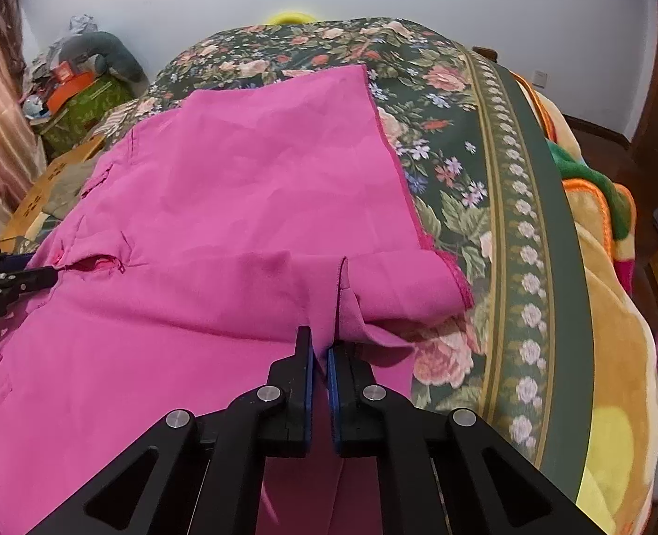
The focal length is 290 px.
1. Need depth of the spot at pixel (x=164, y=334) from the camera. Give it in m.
0.126 m
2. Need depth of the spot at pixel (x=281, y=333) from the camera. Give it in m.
0.116 m
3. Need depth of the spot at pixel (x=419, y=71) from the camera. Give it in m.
0.263 m
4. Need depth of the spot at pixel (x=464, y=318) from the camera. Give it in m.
0.125 m
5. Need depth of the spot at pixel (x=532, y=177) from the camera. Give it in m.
0.166 m
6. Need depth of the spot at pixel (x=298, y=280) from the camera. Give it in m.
0.113 m
